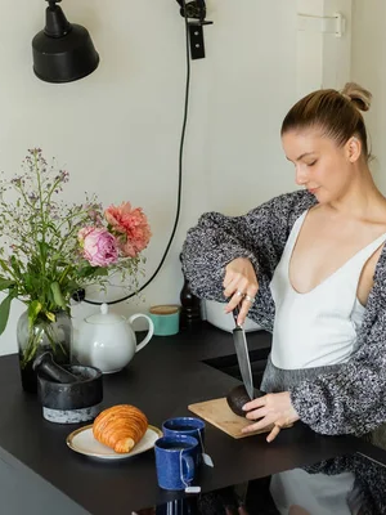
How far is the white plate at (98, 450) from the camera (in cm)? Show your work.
Opposite edges: (66, 437), (160, 437)
Physical size ~ 16.7 cm
Size in pixels = 160 - 66 = 94 px
Focal length ~ 950 px
Depth = focal length * physical size / size in pixels = 950 * 16.7 / 94 = 168.8 cm
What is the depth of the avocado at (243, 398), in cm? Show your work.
Opposite edges: (258, 389), (236, 414)
Physical size ~ 6.4 cm
Size in pixels = sqrt((258 - 236)**2 + (414 - 389)**2) = 33 px
Depth = focal length * physical size / size in pixels = 950 * 6.4 / 33 = 184.2 cm
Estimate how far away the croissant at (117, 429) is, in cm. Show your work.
Opposite edges: (99, 413), (141, 440)
Physical size ~ 8.7 cm
Size in pixels = sqrt((141 - 99)**2 + (440 - 413)**2) = 50 px
Depth = focal length * physical size / size in pixels = 950 * 8.7 / 50 = 165.3 cm
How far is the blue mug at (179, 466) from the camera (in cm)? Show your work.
Opposite edges: (176, 434), (176, 491)
Physical size ~ 9.1 cm
Size in pixels = 491 - 434 = 57 px
Depth = focal length * physical size / size in pixels = 950 * 9.1 / 57 = 151.7 cm
